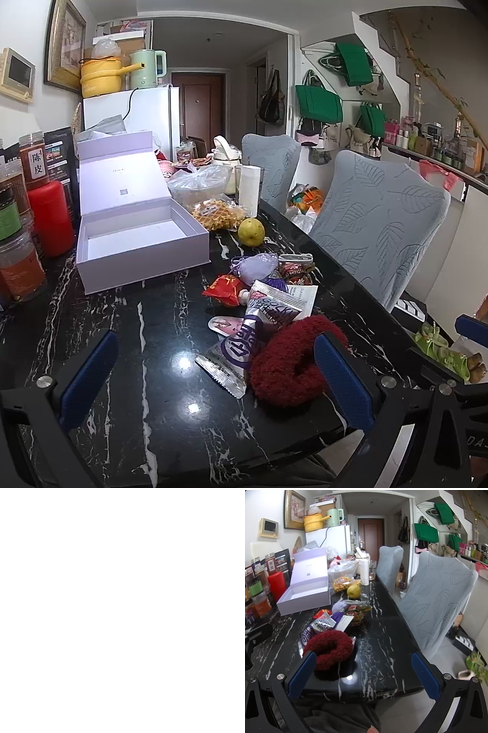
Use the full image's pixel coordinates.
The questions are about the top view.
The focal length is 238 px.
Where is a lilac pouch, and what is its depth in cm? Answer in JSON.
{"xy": [256, 267], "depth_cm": 32.9}
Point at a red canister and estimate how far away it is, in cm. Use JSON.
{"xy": [47, 216], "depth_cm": 38.9}
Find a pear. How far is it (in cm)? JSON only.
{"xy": [251, 231], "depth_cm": 43.5}
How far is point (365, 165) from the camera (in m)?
0.600
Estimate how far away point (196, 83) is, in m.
3.158
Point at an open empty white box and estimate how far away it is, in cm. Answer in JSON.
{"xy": [138, 236], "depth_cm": 49.7}
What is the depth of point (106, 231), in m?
0.517
